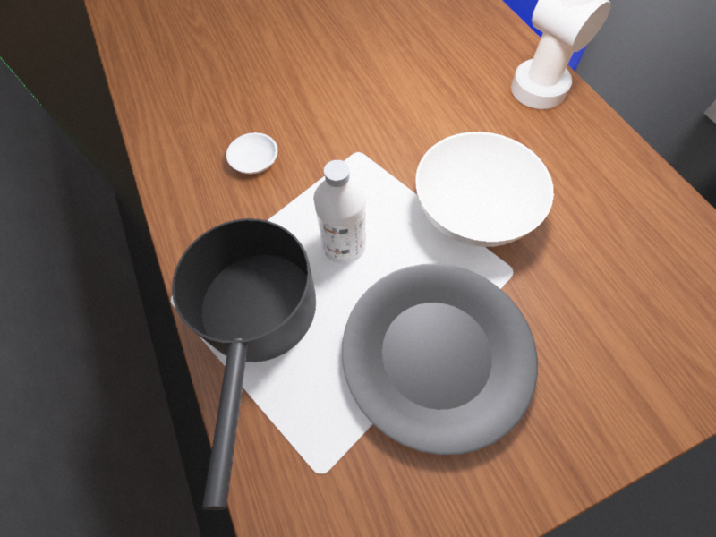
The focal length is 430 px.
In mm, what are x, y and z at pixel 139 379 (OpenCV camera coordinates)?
(-570, 288, 1132)

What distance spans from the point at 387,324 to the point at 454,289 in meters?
0.108

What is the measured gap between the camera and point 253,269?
641 millimetres

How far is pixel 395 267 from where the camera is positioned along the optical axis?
643 millimetres

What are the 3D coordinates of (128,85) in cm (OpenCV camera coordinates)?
(-44.0, -35.1, 83.3)

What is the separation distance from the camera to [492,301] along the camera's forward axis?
1.963ft

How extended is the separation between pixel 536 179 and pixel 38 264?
0.951 m

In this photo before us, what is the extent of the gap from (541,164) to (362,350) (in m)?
0.371

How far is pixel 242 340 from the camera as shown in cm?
49.8

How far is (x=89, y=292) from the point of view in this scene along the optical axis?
3.478 ft

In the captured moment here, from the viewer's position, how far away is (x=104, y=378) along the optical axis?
37.53 inches

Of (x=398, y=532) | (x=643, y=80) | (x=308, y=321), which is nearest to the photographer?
(x=398, y=532)

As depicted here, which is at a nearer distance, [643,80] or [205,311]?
[205,311]

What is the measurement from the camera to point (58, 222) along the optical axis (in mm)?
1050

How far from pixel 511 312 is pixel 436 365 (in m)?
0.126

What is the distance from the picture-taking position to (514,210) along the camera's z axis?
66.7 cm

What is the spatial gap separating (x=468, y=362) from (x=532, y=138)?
42.1 cm

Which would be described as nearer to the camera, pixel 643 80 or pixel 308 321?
pixel 308 321

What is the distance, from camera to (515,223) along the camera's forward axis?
0.651 m

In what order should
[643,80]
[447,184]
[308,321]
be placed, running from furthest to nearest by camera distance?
[643,80], [447,184], [308,321]

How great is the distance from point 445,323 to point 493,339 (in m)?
0.067

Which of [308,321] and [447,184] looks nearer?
[308,321]

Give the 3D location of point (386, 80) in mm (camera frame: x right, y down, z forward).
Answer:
(53, -357, 824)
